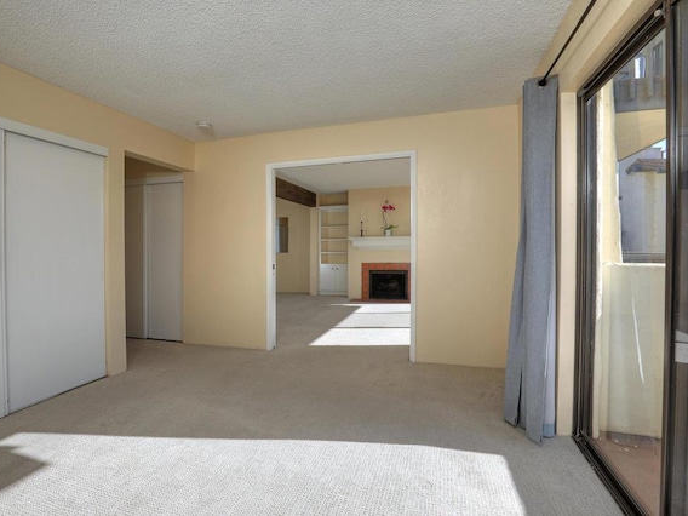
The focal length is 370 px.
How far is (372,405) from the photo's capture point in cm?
266

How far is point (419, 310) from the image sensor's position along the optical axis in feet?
12.2

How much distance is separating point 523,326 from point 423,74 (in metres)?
1.91

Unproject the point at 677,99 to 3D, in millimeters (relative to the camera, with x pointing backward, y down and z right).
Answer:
(-1330, -545, 1148)

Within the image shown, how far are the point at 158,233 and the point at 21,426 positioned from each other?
2666 mm

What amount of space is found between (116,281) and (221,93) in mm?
1932

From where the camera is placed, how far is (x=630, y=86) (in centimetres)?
173

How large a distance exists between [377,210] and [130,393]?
6418mm

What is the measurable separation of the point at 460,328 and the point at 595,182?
1917mm

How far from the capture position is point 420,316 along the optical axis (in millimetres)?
3734

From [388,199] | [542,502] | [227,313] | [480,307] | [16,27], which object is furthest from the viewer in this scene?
[388,199]

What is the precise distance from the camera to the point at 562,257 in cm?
223

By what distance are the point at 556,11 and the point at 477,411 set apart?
245 centimetres

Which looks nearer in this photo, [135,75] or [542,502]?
[542,502]

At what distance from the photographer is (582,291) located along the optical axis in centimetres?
220

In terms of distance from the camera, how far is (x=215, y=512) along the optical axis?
1.52m

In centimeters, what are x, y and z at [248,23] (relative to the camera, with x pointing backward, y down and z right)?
(-208, -132, -54)

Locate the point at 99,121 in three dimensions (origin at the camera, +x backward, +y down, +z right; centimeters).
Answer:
(-316, -119, -213)

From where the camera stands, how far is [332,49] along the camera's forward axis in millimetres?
2381

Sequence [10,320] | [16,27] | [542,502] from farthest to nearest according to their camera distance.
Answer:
1. [10,320]
2. [16,27]
3. [542,502]

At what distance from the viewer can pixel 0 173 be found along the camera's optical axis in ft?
8.05

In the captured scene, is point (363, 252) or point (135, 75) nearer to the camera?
point (135, 75)

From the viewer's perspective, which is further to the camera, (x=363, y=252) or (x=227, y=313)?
(x=363, y=252)
